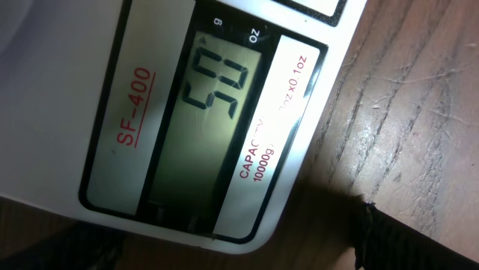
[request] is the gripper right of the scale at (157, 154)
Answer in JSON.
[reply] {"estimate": true}
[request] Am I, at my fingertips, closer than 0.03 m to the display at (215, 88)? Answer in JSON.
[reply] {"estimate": false}
